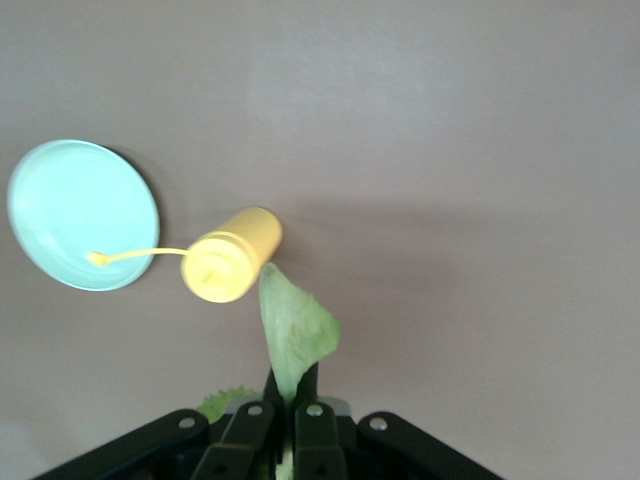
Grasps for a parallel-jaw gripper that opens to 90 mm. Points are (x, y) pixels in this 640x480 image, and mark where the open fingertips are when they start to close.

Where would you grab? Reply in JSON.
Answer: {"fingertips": [[192, 230], [256, 295]]}

